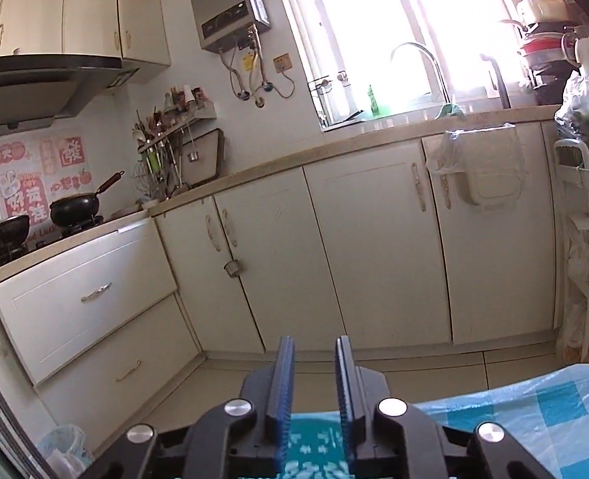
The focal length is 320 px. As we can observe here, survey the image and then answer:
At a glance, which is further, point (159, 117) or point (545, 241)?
point (159, 117)

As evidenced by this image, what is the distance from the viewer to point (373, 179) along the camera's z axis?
89.8 centimetres

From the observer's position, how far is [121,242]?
1104mm

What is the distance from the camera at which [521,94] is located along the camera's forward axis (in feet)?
3.44

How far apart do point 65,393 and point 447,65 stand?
2.01 meters

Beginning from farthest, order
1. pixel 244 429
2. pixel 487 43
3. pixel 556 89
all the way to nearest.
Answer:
pixel 487 43
pixel 556 89
pixel 244 429

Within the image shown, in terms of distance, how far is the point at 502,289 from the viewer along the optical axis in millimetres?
809

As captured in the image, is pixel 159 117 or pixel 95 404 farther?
pixel 159 117

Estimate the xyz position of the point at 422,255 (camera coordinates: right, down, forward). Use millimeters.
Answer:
(380, 43, 894)

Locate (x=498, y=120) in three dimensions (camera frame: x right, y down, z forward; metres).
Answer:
(0.543, -0.341, 0.698)

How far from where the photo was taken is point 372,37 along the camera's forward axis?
1.30m

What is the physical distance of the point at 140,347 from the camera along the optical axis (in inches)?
44.05

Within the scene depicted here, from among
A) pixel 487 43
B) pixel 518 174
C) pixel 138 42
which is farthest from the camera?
pixel 138 42

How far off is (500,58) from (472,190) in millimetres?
956

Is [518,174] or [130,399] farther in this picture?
[130,399]

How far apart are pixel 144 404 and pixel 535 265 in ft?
4.91

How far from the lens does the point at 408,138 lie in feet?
2.71

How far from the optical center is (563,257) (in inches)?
26.88

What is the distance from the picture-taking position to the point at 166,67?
166.0 cm

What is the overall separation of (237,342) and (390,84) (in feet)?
4.45

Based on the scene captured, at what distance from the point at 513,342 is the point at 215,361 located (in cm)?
127.0

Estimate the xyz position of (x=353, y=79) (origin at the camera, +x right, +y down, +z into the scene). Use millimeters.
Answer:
(269, -778, 1384)

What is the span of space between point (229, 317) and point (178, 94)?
1.26 meters
